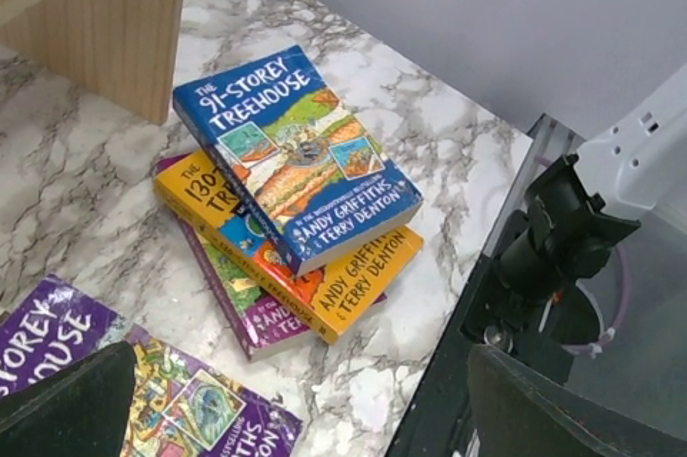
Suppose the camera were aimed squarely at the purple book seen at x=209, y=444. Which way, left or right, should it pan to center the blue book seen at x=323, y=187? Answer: right
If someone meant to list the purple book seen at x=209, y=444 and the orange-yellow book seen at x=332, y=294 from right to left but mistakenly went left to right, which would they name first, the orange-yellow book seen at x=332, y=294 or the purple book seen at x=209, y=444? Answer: the purple book
